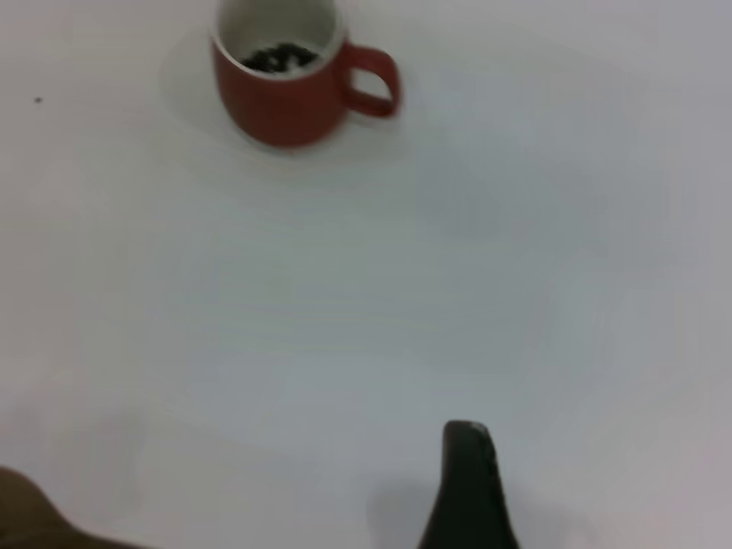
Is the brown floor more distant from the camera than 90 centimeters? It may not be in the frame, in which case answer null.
null
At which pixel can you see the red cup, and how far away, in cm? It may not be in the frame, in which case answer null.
(280, 86), 42 centimeters
